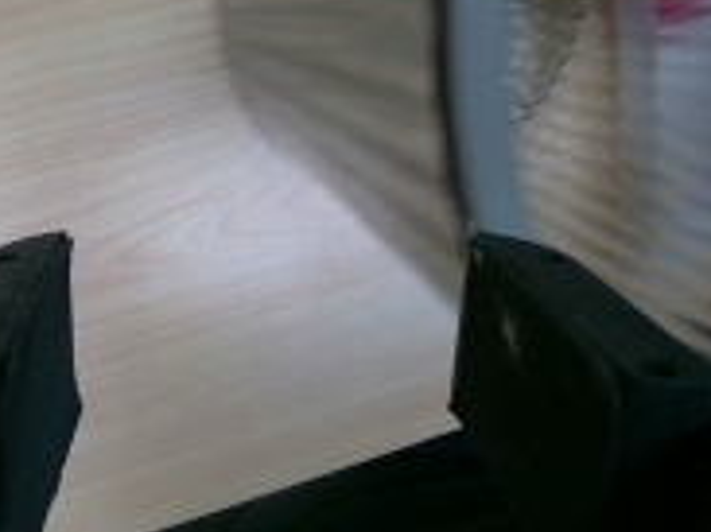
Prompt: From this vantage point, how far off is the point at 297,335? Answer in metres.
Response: about 0.404 m

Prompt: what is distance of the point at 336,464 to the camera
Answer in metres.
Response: about 0.432 m

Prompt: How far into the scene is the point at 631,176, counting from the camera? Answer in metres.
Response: about 0.430 m

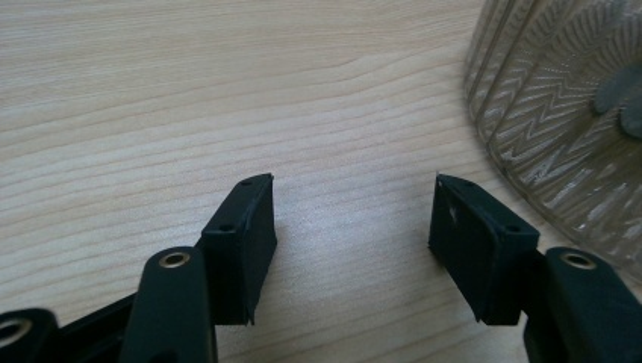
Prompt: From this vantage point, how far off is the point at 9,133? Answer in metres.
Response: about 0.132 m

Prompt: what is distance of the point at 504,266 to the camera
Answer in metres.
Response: about 0.067 m

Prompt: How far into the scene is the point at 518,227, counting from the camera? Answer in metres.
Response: about 0.067 m

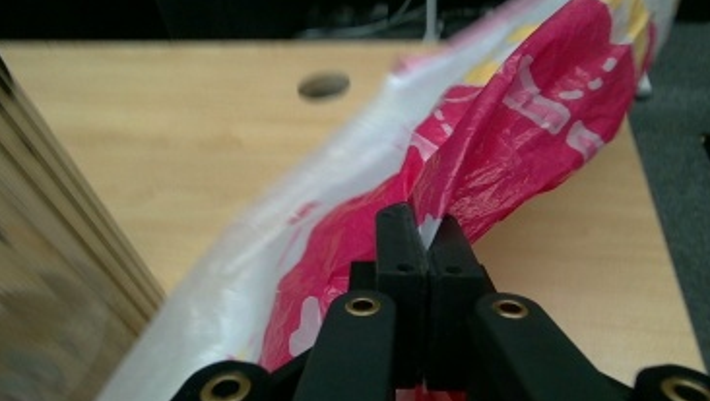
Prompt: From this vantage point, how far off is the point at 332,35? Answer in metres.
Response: about 1.867 m

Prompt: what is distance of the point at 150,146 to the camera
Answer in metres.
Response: about 0.366 m

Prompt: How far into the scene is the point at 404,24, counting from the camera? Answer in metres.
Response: about 1.842 m

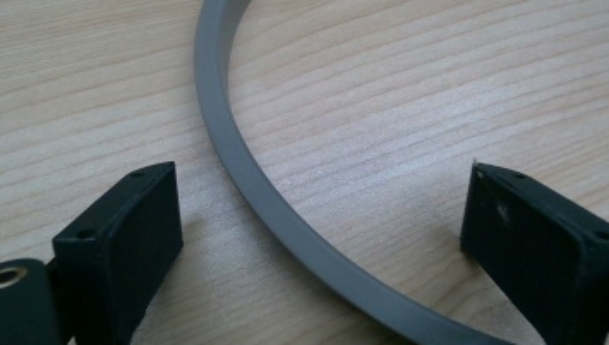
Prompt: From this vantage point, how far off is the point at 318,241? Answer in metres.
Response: about 0.079 m

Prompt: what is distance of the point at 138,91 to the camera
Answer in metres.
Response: about 0.124 m

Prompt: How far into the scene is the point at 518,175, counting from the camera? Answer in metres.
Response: about 0.082 m

